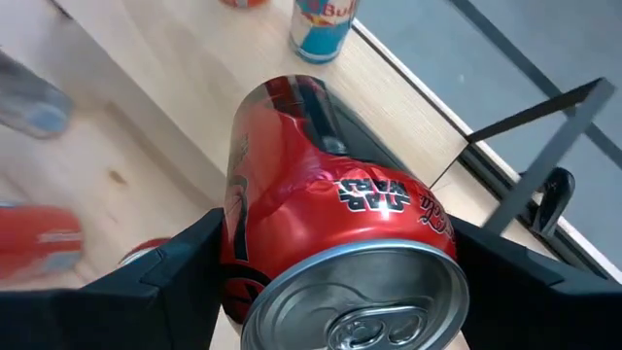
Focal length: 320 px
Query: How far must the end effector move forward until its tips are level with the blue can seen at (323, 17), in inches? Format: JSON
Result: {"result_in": 6.8}
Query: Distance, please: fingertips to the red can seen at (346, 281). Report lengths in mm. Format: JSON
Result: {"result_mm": 44}
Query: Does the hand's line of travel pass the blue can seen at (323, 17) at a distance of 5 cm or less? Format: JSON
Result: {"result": false}
